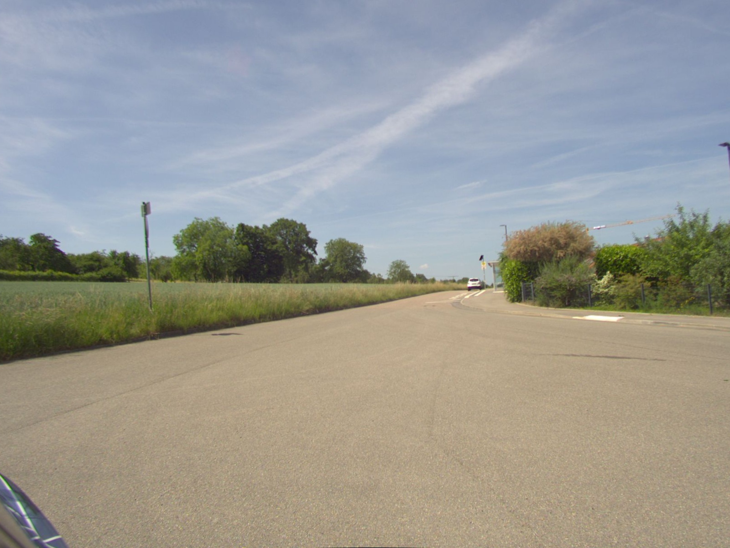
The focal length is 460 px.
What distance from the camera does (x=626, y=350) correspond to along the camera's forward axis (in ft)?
32.4

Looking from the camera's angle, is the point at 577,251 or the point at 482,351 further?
the point at 577,251

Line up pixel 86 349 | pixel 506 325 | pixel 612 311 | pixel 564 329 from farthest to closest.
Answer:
pixel 612 311 > pixel 506 325 > pixel 564 329 > pixel 86 349

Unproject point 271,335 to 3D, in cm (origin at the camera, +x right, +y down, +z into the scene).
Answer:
(-272, 173, 1332)

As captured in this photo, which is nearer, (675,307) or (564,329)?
(564,329)

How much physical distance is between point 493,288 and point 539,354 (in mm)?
30305

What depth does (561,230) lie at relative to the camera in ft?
81.8

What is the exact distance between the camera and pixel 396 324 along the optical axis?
16731mm

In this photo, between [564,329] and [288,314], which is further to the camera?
[288,314]

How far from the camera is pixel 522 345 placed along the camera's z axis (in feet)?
35.3

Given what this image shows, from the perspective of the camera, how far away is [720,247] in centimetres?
1719

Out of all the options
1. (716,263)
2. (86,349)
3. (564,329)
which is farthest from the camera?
(716,263)

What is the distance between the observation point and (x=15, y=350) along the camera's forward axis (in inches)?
355

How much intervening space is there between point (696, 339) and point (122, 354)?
13.9 meters

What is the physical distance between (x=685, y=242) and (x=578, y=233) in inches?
231

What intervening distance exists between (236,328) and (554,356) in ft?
34.0

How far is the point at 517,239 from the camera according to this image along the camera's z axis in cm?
2587

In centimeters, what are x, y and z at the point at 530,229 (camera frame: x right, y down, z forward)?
(985, -258, 2678)

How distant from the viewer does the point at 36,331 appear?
9.46 meters

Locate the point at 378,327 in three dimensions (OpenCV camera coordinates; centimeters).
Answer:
(46, 177, 1551)

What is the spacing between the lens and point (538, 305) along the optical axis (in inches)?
943

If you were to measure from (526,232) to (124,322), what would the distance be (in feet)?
67.5

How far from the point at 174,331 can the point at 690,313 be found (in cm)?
1838
